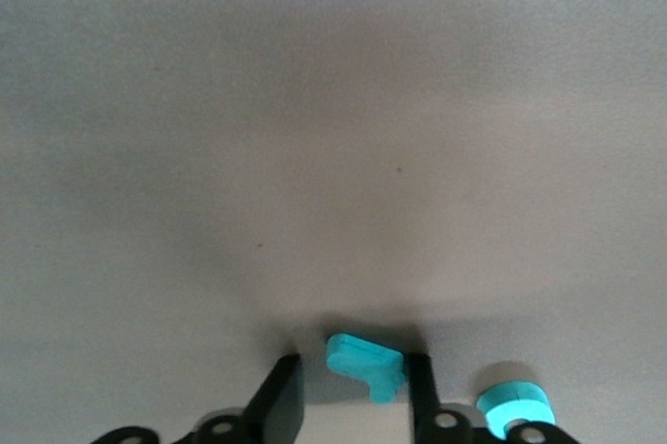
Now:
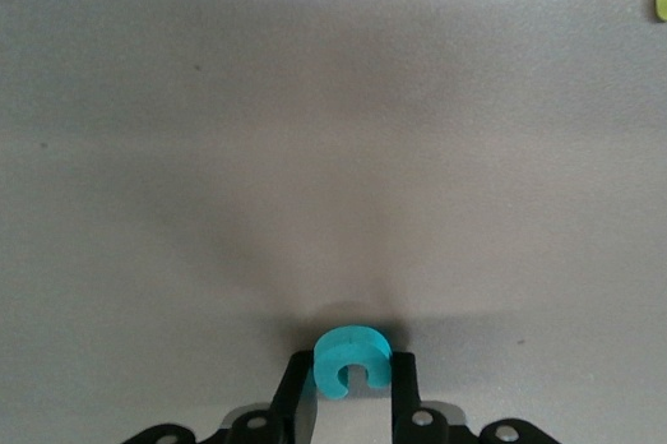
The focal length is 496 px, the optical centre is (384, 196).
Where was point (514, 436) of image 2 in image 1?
on the gripper
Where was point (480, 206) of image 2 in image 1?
[654, 269]
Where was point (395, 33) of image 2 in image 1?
[585, 126]
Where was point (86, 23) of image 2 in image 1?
[304, 142]
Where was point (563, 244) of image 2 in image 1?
out of view
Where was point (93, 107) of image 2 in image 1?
[306, 211]
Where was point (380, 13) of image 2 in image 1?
[572, 109]
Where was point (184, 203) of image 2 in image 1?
[380, 286]
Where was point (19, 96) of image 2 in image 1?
[243, 207]
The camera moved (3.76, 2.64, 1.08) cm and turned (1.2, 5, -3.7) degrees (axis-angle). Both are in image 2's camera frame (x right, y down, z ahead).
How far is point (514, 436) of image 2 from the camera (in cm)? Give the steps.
Same point in image 1: it moves with the camera, so can't triangulate
Depth ≈ 10.7 cm
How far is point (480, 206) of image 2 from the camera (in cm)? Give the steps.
Same point in image 1: (654, 269)
Lens distortion: small
With the camera's turn undone = (654, 269) rotated by (-1.2, -5, 3.7) degrees = (596, 292)
Shift in x = 596 − 480 = 116 px
Pixels from centre = 596 − 384 = 212 px
Depth = (focal length × move right − pixels from centre × move ahead) ÷ shift = (496 × 3.76 − 212 × 1.08) ÷ 116 = (1864.96 − 228.96) ÷ 116 = 1636 ÷ 116 = 14.1 cm
